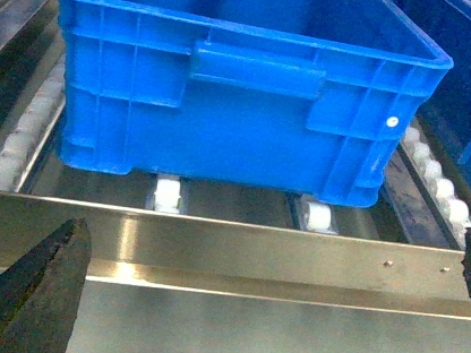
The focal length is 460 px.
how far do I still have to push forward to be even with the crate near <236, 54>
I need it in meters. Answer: About 0.243m
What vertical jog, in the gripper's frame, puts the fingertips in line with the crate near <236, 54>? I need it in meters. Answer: 0.051m down
